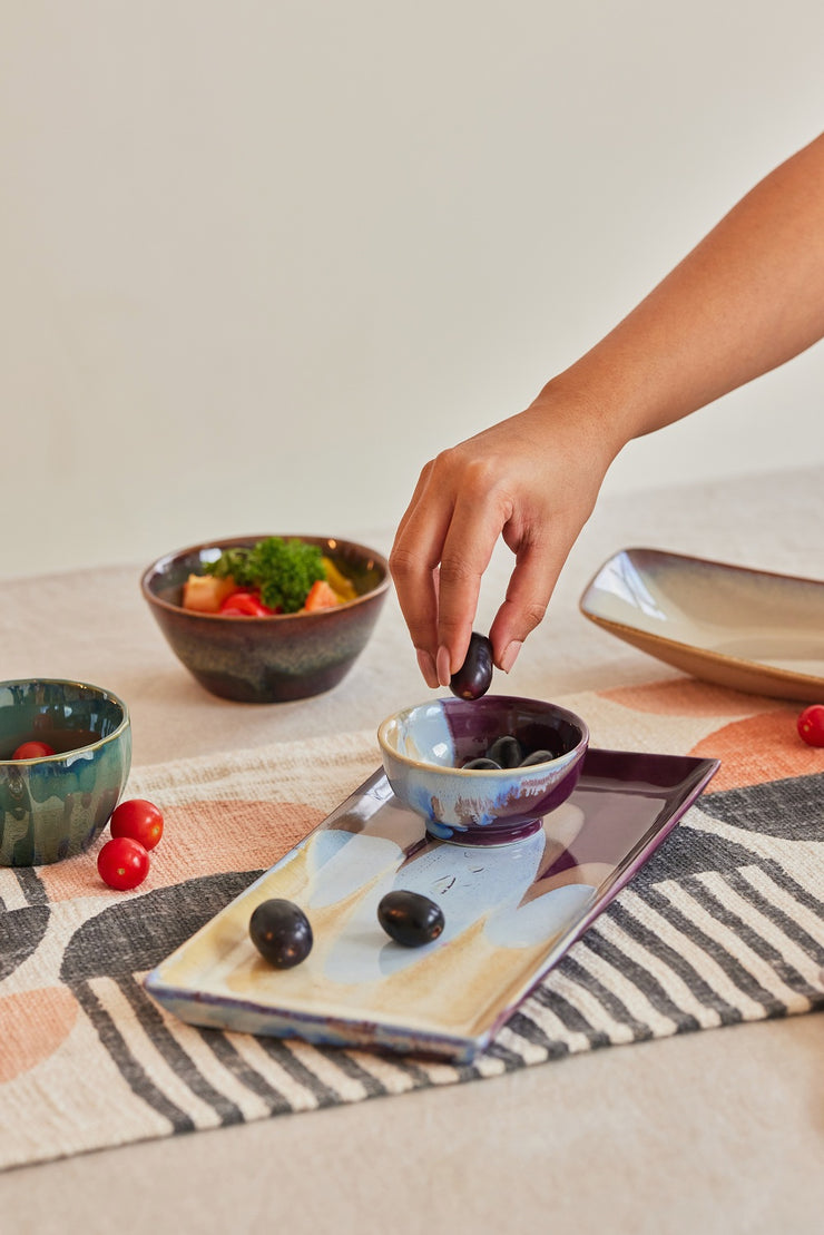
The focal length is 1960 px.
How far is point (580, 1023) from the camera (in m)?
0.785
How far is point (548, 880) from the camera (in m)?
0.862
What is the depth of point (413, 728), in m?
0.928
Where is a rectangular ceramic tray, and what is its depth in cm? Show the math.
Position in the image: (472, 898)
Edge pixels: (176, 1011), (714, 770)
Apparent size = √((714 - 176)² + (1011 - 770)²) = 590 px
True size ≈ 25.1 cm
Distance from the camera = focal length × true size / apparent size = 1960 × 25.1 / 590 = 83.4 cm
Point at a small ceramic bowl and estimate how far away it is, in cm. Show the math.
Position in the image: (274, 637)
Edge pixels: (160, 627), (373, 625)
Apparent size = √((373 - 160)² + (627 - 625)²) = 213 px
True size ≈ 12.0 cm
Distance from the camera = focal length × true size / apparent size = 1960 × 12.0 / 213 = 110.4 cm
